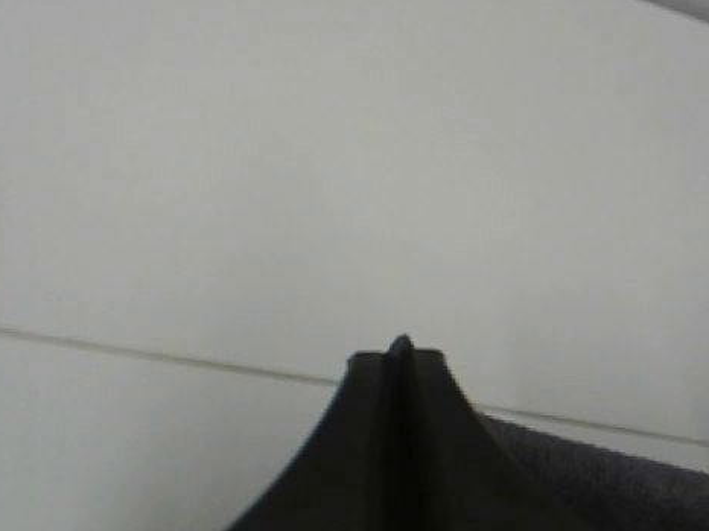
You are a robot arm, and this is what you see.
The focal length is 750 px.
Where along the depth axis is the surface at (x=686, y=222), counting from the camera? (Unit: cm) 70.9 cm from the camera.
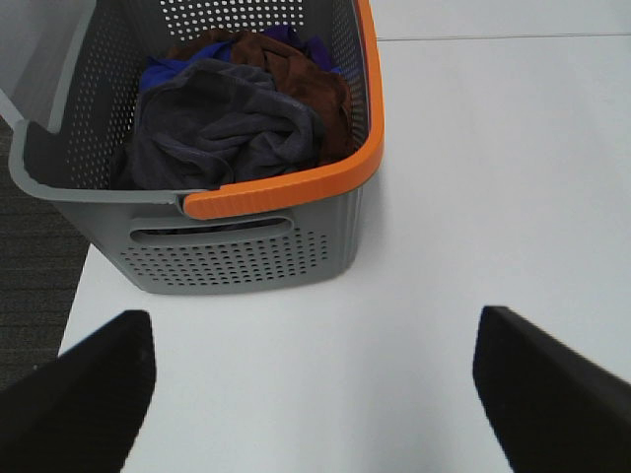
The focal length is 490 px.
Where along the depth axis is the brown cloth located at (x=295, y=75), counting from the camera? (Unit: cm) 51.7 cm from the camera.
